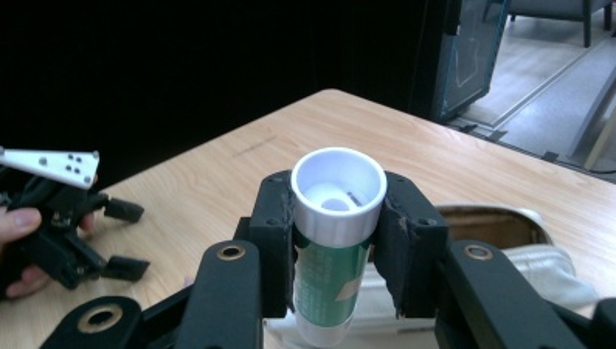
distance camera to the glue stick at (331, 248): 8.9 cm
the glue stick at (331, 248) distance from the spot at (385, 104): 153.3 cm
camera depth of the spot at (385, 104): 154.3 cm
